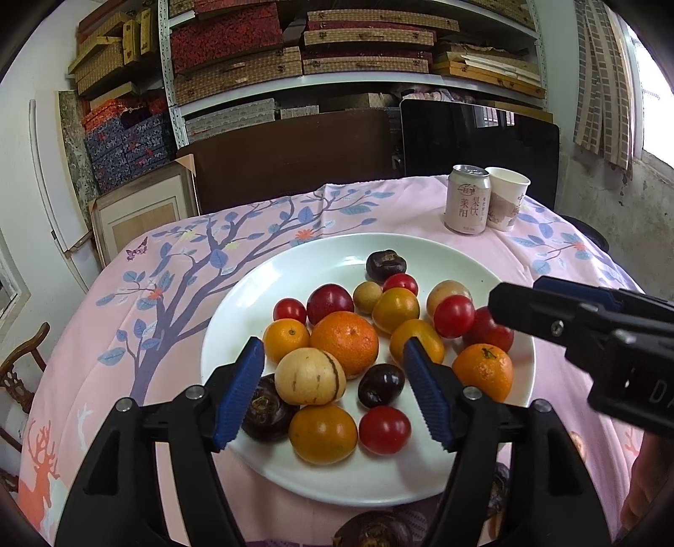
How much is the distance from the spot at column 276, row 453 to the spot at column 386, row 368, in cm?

roughly 8cm

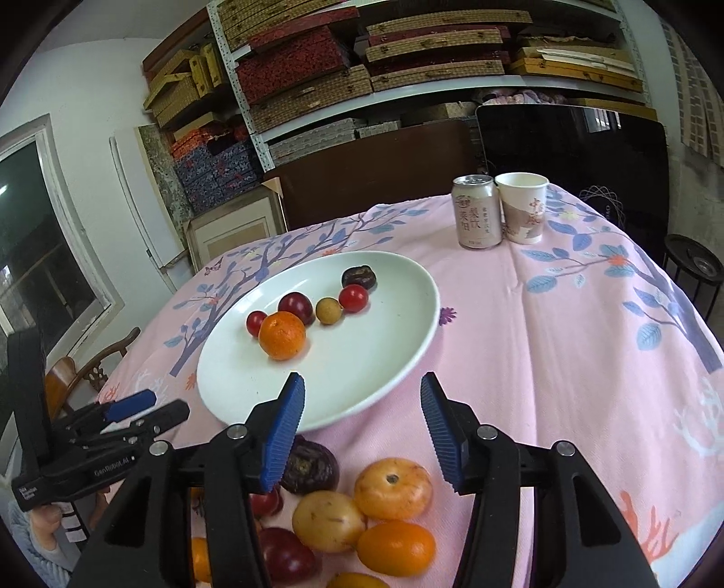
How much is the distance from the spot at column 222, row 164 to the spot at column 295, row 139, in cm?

roughly 45cm

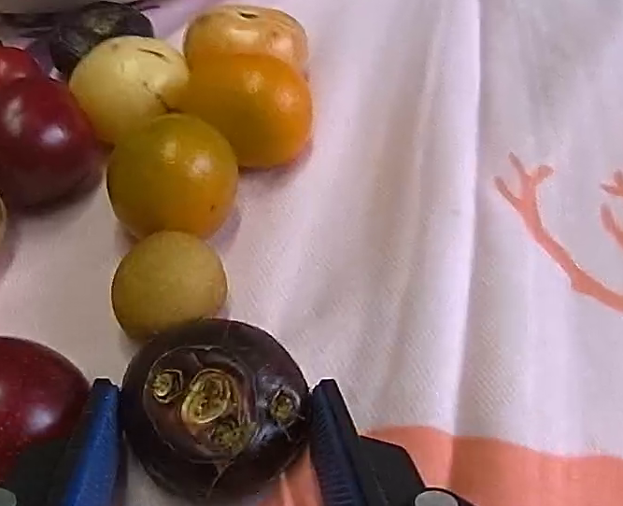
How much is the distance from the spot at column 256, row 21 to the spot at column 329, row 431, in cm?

roughly 14cm

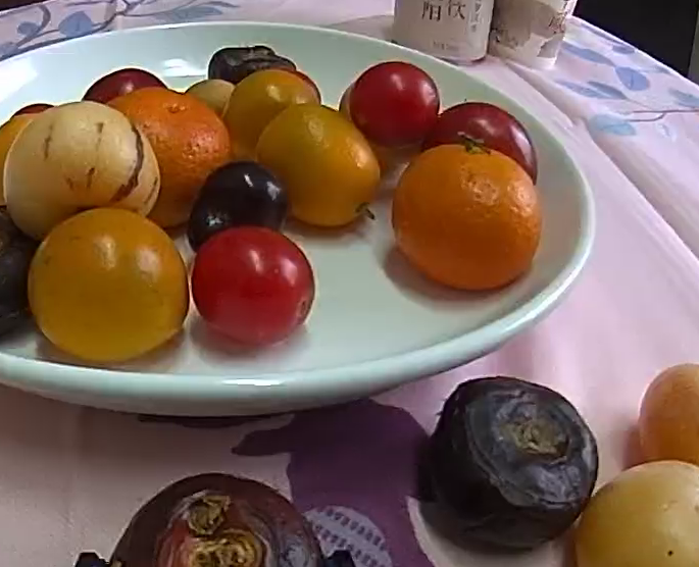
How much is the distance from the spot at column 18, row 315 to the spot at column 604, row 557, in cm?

roughly 15cm

